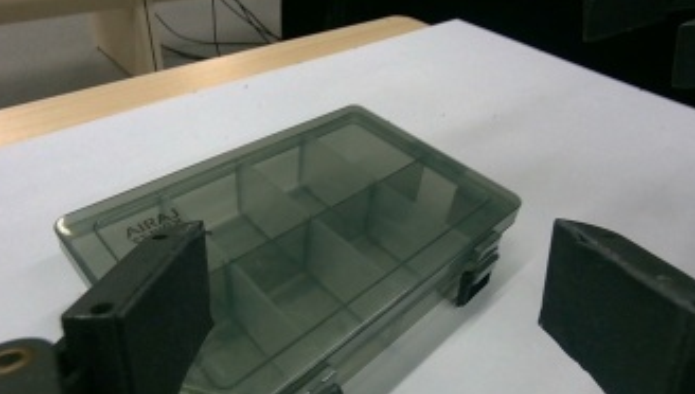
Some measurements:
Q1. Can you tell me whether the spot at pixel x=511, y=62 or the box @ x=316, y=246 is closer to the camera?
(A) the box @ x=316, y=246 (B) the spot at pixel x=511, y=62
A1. A

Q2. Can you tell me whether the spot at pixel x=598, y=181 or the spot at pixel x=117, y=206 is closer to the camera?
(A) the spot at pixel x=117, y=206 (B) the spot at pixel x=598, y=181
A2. A

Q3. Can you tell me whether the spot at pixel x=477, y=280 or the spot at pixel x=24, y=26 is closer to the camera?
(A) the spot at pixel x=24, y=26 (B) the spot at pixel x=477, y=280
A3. B

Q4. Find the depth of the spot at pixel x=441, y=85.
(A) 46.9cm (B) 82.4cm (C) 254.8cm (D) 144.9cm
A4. A

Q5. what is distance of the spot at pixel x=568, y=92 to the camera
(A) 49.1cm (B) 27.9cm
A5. A

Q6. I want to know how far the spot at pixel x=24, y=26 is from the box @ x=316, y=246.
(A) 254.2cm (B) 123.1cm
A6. A

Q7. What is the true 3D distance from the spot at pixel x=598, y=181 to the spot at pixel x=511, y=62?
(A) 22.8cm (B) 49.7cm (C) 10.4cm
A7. A

